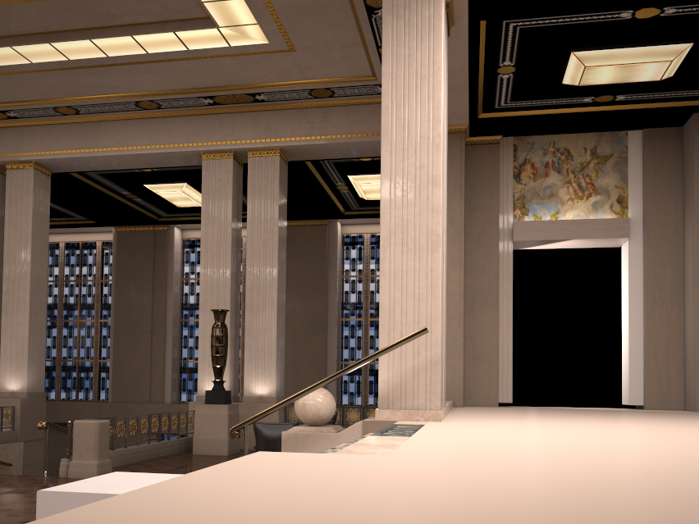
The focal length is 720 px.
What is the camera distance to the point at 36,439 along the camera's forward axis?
15943 mm

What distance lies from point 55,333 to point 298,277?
8.72 meters

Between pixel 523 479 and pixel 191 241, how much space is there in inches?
843

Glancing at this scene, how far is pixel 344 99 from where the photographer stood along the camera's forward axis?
15.4 meters

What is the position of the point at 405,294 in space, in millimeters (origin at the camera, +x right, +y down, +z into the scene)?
(636, 375, 8240)

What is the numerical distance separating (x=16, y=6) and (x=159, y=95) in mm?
3501

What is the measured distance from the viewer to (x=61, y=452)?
2278 centimetres

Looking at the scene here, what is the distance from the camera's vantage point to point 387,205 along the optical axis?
8.45m

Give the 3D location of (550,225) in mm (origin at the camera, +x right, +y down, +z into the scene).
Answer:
(3906, -678, 14402)

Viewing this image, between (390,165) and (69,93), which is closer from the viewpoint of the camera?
(390,165)

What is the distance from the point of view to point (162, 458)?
1242cm

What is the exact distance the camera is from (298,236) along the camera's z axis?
73.2ft

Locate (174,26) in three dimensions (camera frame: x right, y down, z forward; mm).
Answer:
(-2968, -3943, 12708)

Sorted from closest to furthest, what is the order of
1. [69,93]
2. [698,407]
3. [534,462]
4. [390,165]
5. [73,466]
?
1. [534,462]
2. [390,165]
3. [73,466]
4. [698,407]
5. [69,93]

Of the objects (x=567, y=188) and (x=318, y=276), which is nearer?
(x=567, y=188)

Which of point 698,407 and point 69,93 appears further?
point 69,93

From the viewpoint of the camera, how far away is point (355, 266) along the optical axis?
2256cm

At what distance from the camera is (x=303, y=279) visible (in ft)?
72.4

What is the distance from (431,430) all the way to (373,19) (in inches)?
311

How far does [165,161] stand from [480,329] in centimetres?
798

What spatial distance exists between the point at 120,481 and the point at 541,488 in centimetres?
230

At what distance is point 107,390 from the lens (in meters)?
23.2

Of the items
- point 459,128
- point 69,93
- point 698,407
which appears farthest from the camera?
point 69,93
